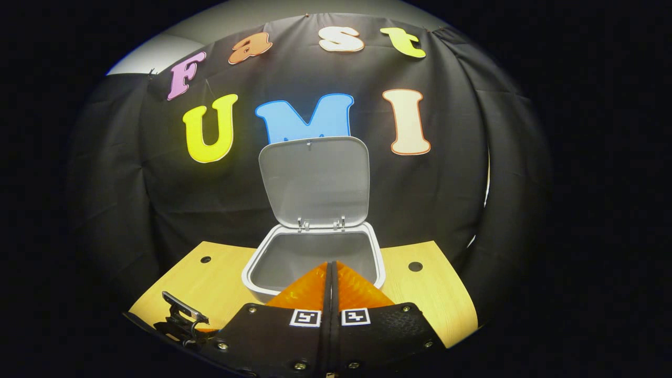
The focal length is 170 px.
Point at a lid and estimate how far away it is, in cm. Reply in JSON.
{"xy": [313, 168], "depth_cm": 28.1}
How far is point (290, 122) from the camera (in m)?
0.498
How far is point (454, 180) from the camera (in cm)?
56.8
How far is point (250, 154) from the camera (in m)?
0.532
